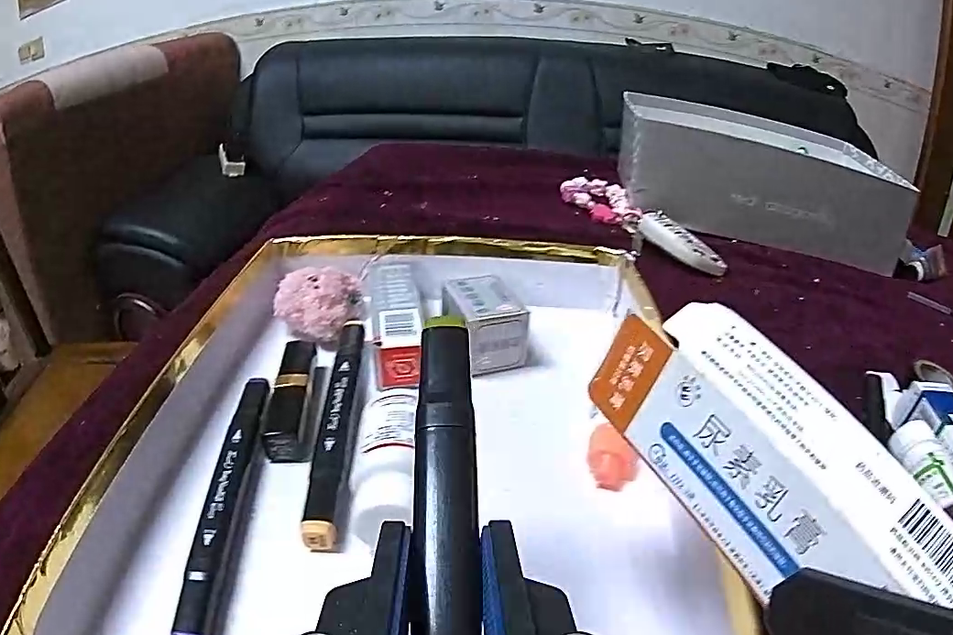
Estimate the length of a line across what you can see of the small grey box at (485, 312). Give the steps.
Actual size: about 5.5 cm
Endpoints: (478, 276), (498, 372)
Size in pixels = sqrt((498 - 478)^2 + (372 - 276)^2) = 98 px
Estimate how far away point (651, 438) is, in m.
0.143
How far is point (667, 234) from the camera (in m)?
0.404
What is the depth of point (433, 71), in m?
1.311
